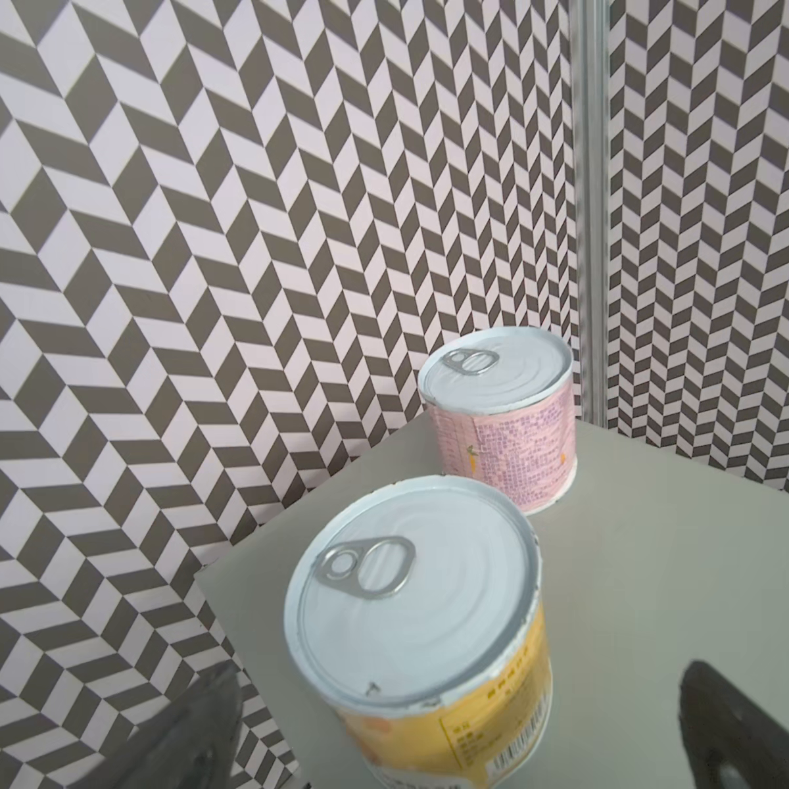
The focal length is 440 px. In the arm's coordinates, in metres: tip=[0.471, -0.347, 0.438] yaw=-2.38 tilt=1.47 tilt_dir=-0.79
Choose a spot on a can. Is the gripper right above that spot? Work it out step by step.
Can: at (493, 382)
Spot straight below the gripper: (456, 709)
Offset right in the picture ≈ 0.023 m
Offset up in the picture ≈ 0.129 m
Picture right, in the arm's axes = (cos(yaw), sin(yaw)) = (cos(-2.38), sin(-2.38)) = (-0.724, -0.690)
Picture up, in the arm's axes = (-sin(yaw), cos(yaw)) = (0.690, -0.724)
Move = offset right * picture right + offset up * picture up = 0.023 * (-0.724, -0.690) + 0.129 * (0.690, -0.724) = (0.072, -0.109) m
New position = tip + move = (0.471, -0.347) + (0.072, -0.109) = (0.543, -0.456) m
Length of the move = sqrt(0.072^2 + (-0.109)^2) = 0.131 m
Lined up (within 0.02 m)? 0.131 >= 0.02, so no
